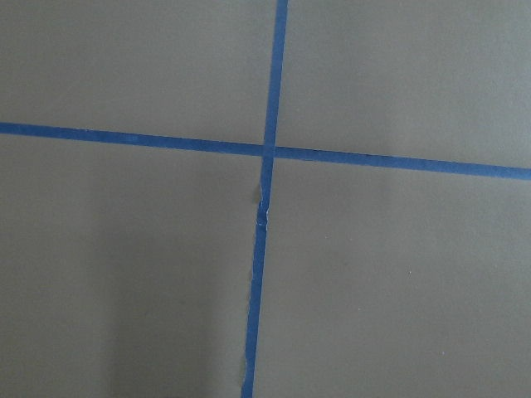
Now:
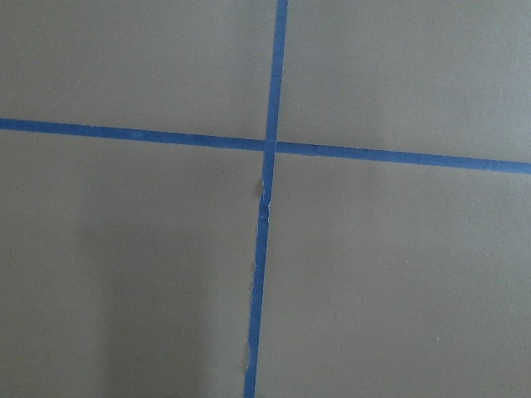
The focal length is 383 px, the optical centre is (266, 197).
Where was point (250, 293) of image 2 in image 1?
[248, 303]
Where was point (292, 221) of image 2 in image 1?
[291, 229]
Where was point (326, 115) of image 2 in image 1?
[327, 119]
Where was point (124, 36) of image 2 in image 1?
[119, 37]
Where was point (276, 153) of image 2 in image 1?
[275, 159]
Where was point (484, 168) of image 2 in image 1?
[492, 175]
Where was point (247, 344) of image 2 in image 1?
[244, 356]
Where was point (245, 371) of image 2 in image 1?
[241, 384]
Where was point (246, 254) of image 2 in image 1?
[243, 262]
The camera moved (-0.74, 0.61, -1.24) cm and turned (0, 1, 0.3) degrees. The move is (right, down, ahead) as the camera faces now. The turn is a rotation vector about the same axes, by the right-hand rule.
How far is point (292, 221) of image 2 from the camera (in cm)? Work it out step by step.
In image 1: (291, 229)
Lens distortion: small
Without the rotation = (291, 229) rotated by (0, -1, -0.3) degrees = (284, 229)
Parallax in x = 284 - 292 = -8 px, too small to triangulate
Depth by eye ≈ 35.2 cm
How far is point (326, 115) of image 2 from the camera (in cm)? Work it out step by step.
In image 1: (327, 119)
Lens distortion: small
Without the rotation = (327, 119) rotated by (0, -1, -0.3) degrees = (320, 119)
Parallax in x = 320 - 326 = -6 px, too small to triangulate
Depth by eye ≈ 35.5 cm
